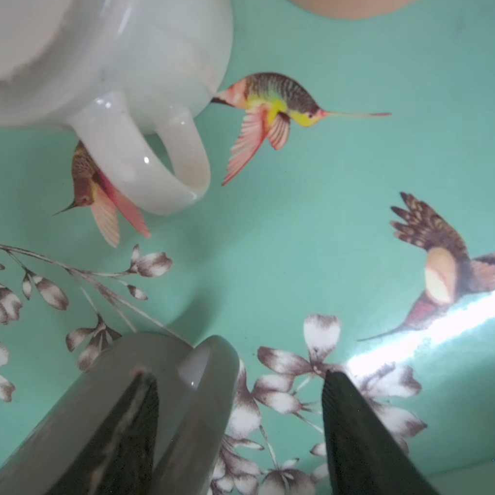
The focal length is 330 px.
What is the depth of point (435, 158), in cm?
13.2
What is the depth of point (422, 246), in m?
0.140
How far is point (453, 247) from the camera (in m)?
0.138
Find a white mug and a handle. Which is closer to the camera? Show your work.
White mug: at (49, 19), depth: about 6.7 cm
Handle: at (162, 192), depth: about 9.5 cm
Compare the depths: 6.7 < 9.5
Closer: white mug
